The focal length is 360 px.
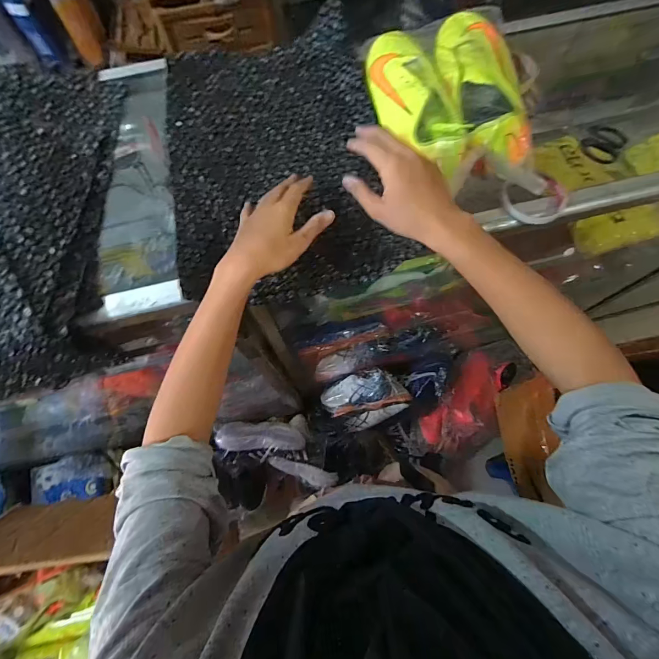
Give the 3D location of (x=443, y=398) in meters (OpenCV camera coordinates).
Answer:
(0.371, 0.225, 1.159)

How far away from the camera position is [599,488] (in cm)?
26.2

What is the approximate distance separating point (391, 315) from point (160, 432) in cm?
90.0

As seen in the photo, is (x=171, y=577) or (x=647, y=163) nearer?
(x=171, y=577)

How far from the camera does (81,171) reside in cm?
47.6

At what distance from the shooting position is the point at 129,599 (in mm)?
236

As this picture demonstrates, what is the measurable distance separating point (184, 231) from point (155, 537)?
32.8 centimetres

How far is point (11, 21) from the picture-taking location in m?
1.345

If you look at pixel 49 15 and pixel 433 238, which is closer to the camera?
pixel 433 238

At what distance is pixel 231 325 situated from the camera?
0.362 metres

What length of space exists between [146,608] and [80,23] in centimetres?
202.3

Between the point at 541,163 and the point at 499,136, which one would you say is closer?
the point at 499,136

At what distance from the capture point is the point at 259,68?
1.865ft

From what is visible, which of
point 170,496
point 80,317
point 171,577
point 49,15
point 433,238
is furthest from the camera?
point 49,15

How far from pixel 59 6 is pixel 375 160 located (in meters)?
1.775

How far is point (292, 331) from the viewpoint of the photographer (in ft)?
3.908

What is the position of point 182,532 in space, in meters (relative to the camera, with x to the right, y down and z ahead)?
(-0.116, 0.159, 0.279)

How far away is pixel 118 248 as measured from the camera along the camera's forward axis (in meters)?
0.476

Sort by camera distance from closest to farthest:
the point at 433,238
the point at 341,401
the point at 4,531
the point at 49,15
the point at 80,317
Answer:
the point at 433,238
the point at 80,317
the point at 4,531
the point at 341,401
the point at 49,15

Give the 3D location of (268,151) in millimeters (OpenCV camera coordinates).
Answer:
(-88, -257, 513)

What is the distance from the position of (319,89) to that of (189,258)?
346mm

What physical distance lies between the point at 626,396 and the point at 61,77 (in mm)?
825

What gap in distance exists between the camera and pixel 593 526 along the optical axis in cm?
25.1
